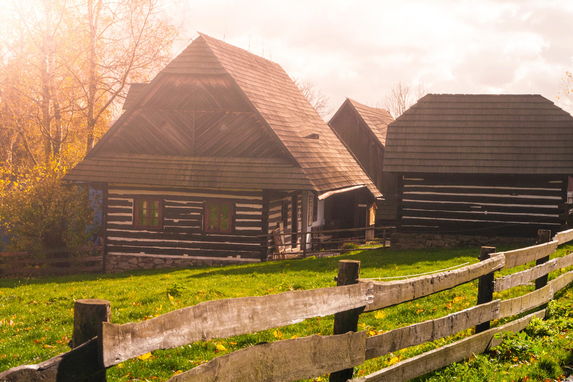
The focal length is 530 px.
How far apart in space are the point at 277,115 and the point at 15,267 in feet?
36.9

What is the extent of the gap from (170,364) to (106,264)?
14816 mm

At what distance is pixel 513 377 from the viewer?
5047mm

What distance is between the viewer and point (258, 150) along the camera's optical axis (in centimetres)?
2005

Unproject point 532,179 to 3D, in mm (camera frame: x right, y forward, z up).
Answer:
(9499, 20537, 432)

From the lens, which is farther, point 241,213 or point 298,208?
point 298,208

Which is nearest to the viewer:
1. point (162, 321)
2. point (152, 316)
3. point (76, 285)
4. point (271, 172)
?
point (162, 321)

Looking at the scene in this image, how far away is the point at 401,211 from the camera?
21637mm

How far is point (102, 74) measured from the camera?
84.2ft

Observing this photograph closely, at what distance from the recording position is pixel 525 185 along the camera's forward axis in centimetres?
2061

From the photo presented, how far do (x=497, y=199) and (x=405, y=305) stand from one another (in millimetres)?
13841

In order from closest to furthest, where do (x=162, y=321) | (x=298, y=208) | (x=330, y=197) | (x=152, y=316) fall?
(x=162, y=321) → (x=152, y=316) → (x=298, y=208) → (x=330, y=197)

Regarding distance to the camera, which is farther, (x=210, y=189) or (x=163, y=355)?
(x=210, y=189)

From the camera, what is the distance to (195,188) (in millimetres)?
19639

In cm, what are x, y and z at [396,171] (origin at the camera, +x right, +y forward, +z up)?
(437, 2114, 76)

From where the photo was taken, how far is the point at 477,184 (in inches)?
827

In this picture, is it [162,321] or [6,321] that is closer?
[162,321]

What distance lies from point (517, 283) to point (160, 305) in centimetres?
619

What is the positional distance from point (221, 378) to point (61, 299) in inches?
393

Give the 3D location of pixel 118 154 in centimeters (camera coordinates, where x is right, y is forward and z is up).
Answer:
(-649, 2062, 140)

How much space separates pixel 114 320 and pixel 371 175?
84.5ft

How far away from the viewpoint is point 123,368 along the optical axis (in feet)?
19.6

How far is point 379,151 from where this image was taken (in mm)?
32391
